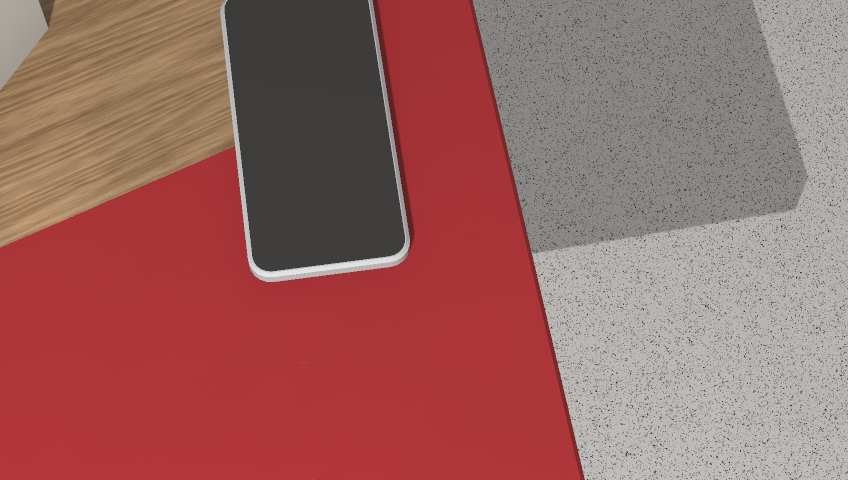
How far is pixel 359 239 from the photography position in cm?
72.5

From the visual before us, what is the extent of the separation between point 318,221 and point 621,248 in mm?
969

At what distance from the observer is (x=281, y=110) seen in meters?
0.75

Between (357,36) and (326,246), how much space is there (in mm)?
103

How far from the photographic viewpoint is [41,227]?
73.5 centimetres

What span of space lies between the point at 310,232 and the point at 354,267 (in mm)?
24

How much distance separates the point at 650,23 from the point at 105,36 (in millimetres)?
1077

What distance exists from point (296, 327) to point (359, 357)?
30 millimetres

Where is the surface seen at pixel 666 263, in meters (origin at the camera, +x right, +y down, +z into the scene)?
(0.233, 0.023, 1.662)

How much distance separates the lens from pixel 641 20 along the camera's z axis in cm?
177.8

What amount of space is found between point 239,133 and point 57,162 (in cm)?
8.0

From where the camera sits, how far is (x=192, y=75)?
2.518ft

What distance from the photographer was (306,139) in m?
0.74

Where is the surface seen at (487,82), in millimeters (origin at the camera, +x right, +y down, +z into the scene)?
(28, -70, 768)

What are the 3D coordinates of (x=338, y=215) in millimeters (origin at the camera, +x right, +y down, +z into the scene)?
(-36, -10, 730)

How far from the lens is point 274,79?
0.76 meters

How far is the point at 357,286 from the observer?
726 millimetres

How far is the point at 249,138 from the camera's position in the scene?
29.33 inches
